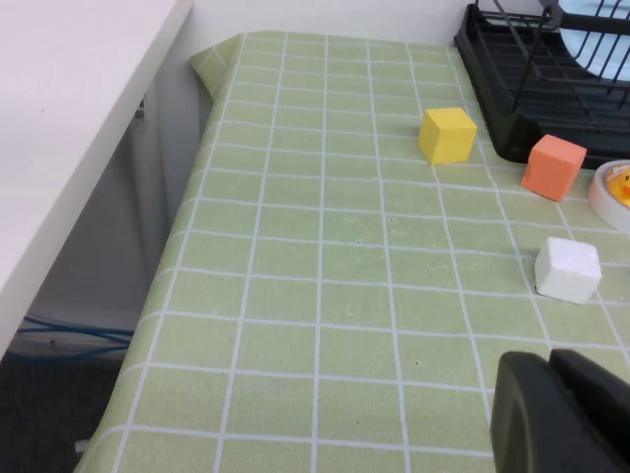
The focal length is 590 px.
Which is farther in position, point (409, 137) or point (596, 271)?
point (409, 137)

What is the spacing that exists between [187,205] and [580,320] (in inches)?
12.02

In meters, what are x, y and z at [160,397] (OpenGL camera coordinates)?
(-0.086, -0.087, -0.340)

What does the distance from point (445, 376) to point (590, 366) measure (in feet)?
0.886

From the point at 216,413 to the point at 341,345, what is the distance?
0.294ft

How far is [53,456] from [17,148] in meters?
0.933

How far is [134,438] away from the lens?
32.0 centimetres

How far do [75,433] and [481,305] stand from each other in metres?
1.073

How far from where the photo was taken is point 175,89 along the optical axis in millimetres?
855

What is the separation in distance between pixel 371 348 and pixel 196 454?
12.5 cm

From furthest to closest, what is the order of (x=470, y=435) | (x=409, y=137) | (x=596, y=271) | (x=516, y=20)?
1. (x=516, y=20)
2. (x=409, y=137)
3. (x=596, y=271)
4. (x=470, y=435)

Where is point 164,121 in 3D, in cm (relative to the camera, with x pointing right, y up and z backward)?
(-21.9, 18.4, -88.8)

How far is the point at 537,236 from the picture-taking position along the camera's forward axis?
479 millimetres

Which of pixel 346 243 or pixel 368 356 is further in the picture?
pixel 346 243

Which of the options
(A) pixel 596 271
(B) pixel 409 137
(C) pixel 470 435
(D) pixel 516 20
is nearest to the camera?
(C) pixel 470 435

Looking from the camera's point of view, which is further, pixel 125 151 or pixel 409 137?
pixel 125 151

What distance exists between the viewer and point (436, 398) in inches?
13.87

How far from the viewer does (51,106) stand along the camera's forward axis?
500mm

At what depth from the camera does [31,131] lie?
0.470 meters

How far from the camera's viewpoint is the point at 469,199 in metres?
0.513

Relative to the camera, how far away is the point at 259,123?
591 mm

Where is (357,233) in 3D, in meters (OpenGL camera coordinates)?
(0.036, 0.010, -0.467)

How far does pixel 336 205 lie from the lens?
493 mm
